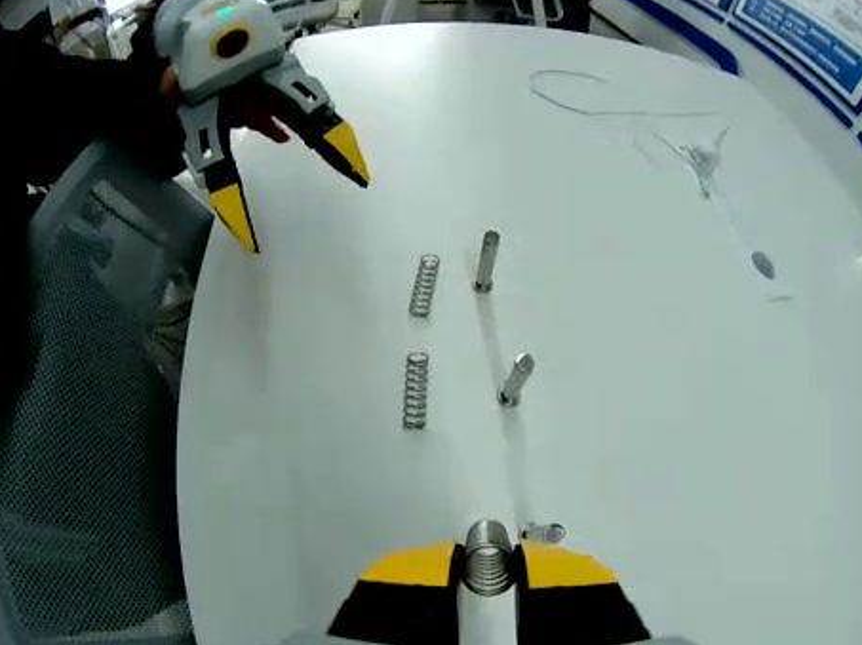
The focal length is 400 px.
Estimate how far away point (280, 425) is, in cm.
24.7
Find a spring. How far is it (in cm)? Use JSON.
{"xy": [417, 360], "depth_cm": 27.6}
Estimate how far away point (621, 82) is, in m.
0.546
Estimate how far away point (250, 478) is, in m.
0.228
